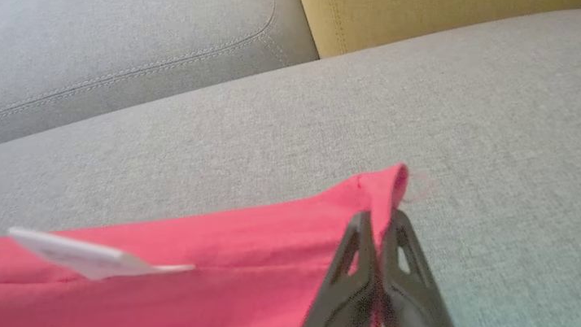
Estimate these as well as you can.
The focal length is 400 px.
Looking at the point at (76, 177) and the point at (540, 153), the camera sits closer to the point at (540, 153).
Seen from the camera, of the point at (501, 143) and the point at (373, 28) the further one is the point at (373, 28).
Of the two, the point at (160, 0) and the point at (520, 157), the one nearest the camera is the point at (520, 157).
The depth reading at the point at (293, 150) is 24 cm.
